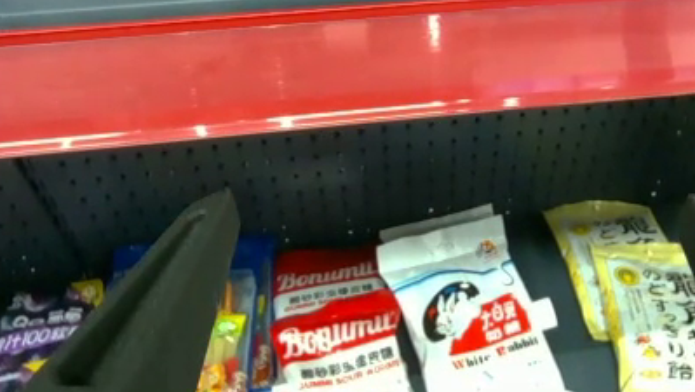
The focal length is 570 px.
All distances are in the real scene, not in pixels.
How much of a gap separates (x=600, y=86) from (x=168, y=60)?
0.149 m

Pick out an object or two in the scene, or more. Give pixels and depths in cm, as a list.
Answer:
- shelf lip (439, 46): 19.6 cm

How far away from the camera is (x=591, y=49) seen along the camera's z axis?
0.643ft

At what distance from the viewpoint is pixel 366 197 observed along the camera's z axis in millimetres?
673

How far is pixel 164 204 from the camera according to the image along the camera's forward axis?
662 mm

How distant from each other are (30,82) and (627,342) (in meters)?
0.530

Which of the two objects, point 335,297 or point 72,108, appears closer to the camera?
point 72,108

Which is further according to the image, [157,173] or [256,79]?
[157,173]

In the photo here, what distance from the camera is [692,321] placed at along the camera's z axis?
20.99 inches

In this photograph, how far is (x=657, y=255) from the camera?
598 millimetres

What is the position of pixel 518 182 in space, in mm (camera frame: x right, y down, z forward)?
(209, -17, 674)

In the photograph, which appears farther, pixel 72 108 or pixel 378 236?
pixel 378 236

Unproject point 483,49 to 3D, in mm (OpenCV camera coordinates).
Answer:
(48, -50, 196)

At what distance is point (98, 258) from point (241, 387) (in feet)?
0.878

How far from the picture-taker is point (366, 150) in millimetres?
642

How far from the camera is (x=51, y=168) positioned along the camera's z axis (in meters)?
0.629

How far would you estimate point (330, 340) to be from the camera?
53.8cm

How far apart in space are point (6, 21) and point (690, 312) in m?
0.602
